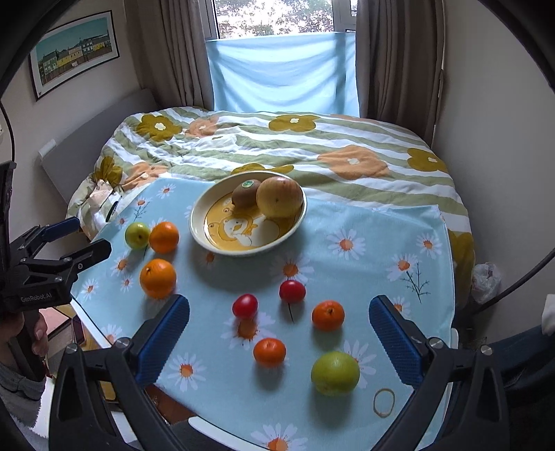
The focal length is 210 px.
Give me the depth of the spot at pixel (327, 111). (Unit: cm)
About 133.2 centimetres.
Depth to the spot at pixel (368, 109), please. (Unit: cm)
About 115.2 centimetres.
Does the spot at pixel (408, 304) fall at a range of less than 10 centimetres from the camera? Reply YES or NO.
NO.
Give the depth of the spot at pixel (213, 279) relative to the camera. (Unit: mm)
About 300 millimetres.
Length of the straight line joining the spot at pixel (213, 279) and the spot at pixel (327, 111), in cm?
About 149.4 centimetres.
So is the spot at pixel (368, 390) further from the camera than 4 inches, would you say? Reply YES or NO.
YES.
